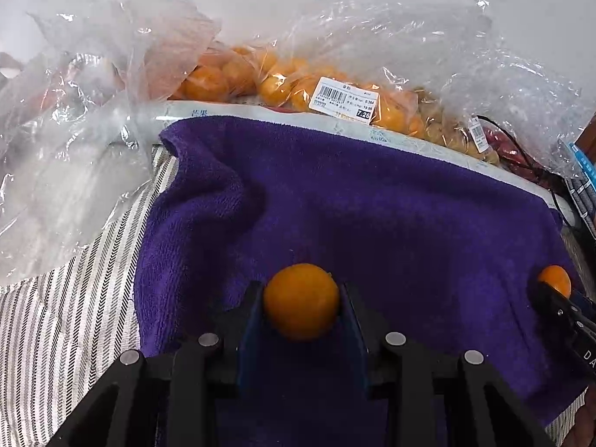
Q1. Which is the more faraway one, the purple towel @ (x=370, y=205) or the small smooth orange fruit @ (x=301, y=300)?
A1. The farther one is the purple towel.

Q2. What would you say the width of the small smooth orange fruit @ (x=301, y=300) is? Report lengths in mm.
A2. I'd put it at 32mm.

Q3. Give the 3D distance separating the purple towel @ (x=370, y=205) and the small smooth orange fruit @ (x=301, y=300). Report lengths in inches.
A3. approx 3.9in

